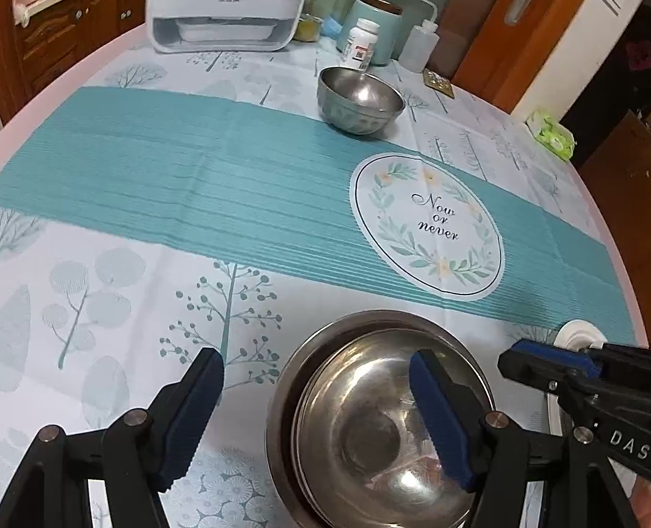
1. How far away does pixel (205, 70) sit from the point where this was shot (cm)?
About 38.9 cm from the camera.
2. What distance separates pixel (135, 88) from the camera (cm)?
Approximately 33.2 cm.
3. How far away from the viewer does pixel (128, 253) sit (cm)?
The camera is 21.9 cm from pixel (128, 253).
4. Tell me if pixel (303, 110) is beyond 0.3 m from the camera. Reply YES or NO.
YES.
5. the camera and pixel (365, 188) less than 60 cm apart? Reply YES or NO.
YES.
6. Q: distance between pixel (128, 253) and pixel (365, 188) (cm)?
The distance is about 23.7 cm.
